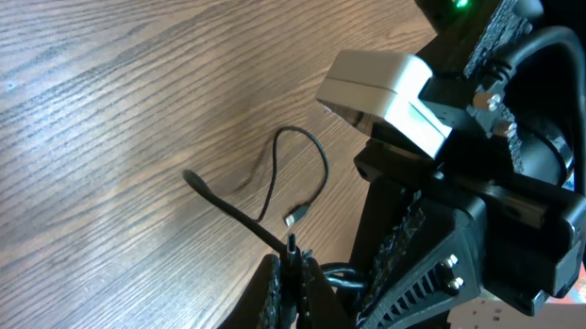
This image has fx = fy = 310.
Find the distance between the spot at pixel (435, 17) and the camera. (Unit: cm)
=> 15.9
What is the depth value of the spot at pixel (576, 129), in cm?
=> 13.7
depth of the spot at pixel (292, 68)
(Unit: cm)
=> 41.2
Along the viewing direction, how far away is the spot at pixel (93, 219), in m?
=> 0.261
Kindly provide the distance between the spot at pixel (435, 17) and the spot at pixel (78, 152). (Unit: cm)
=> 27.7
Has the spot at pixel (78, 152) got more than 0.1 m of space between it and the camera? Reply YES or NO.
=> YES
